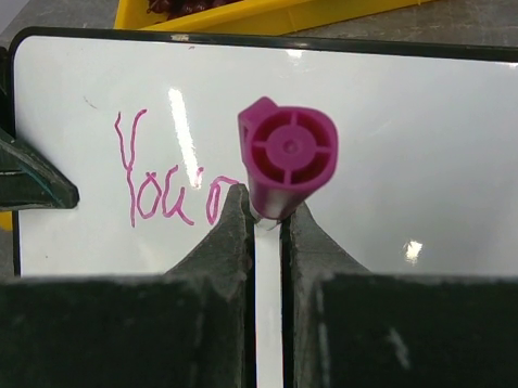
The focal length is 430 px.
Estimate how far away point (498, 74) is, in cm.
16.0
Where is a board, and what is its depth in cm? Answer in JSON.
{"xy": [481, 160], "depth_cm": 16.8}
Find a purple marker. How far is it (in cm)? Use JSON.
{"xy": [289, 144], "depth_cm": 6.1}
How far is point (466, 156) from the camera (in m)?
0.17
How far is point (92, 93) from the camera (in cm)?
24.9
